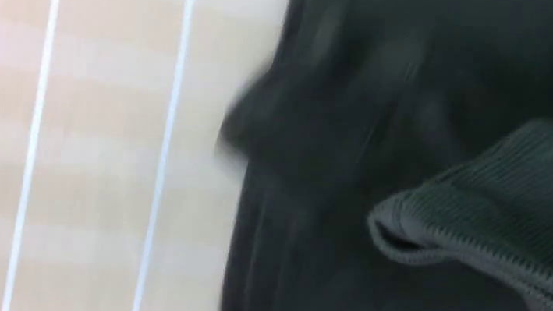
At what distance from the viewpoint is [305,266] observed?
33.7 cm

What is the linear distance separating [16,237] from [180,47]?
9.9 cm

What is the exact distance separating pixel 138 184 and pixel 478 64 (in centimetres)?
17.3

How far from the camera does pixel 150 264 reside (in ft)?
0.990

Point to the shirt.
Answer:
[496, 245]

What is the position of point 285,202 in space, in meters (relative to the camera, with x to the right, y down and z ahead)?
(0.004, 0.022, 0.331)

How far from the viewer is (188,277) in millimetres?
307

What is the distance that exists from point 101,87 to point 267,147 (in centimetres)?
7.3

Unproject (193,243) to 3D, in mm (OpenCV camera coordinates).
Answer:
(-35, 38, 306)

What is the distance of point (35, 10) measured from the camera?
27.9 cm

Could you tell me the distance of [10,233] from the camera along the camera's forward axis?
28.5 centimetres

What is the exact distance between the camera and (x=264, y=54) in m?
0.310

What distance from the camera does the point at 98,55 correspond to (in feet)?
0.948

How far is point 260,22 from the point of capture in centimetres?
31.0

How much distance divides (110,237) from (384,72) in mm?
145
